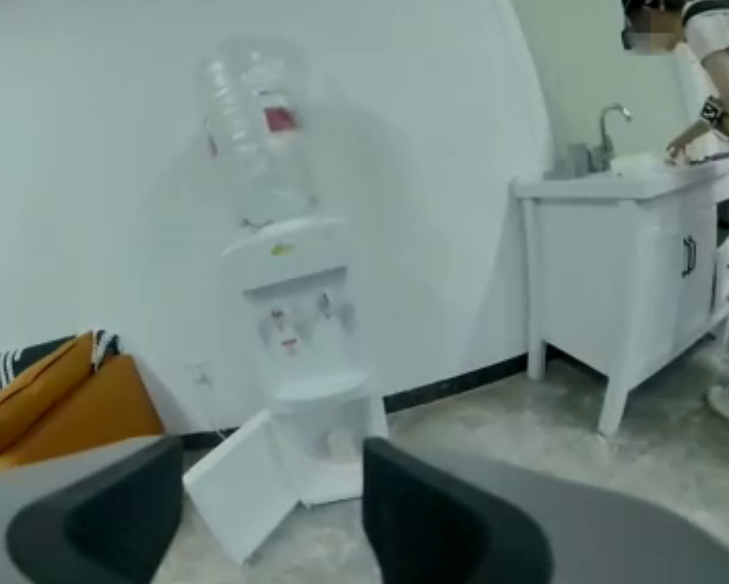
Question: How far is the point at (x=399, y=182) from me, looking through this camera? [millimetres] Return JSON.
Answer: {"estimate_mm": 1068}

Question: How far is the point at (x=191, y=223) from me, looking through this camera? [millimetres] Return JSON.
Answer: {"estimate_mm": 915}

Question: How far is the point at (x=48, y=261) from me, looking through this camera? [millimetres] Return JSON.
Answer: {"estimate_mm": 789}

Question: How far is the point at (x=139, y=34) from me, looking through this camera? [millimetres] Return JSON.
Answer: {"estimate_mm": 698}

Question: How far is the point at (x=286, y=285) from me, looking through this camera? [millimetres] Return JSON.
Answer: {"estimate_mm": 698}

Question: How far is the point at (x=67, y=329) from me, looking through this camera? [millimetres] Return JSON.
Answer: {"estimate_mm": 871}

